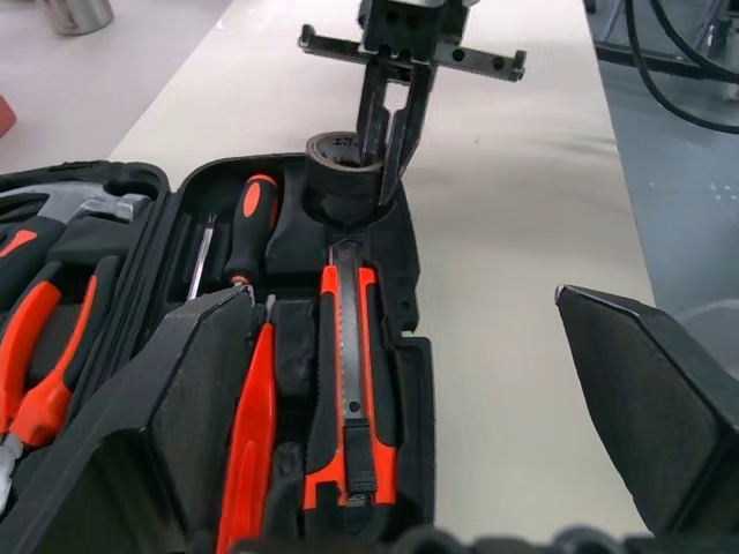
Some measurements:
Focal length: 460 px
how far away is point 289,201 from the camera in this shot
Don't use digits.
twenty-eight centimetres

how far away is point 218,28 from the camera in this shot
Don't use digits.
forty-nine centimetres

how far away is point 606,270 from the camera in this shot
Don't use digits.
twenty-six centimetres

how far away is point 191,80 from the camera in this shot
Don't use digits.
forty-two centimetres

